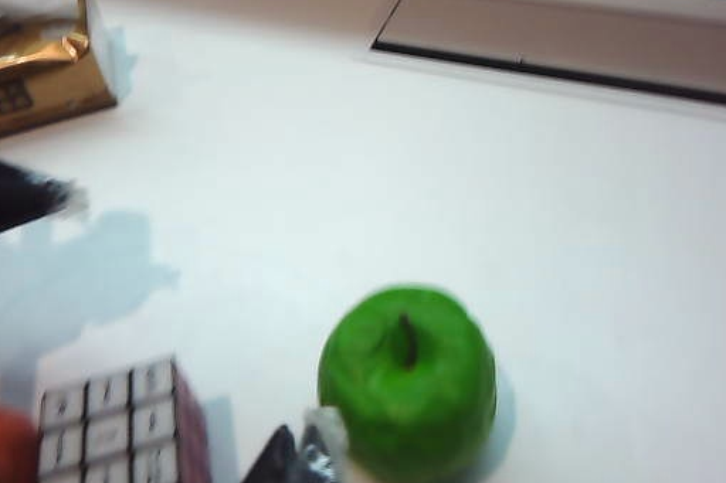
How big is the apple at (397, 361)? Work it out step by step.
Real size ≈ 7.9 cm
Edge pixels: (362, 302), (462, 470)
Apparent size = √((462 − 362)² + (470 − 302)²) = 196 px
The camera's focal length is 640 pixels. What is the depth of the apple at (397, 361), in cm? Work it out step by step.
Distance from the camera = focal length × real size ÷ apparent size = 640 × 7.9 ÷ 196 = 25.8 cm
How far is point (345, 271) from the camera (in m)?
0.379
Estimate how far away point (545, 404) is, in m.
0.315
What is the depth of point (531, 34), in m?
0.517
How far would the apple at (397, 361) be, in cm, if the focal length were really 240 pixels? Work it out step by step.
Distance from the camera = focal length × real size ÷ apparent size = 240 × 7.9 ÷ 196 = 9.7 cm
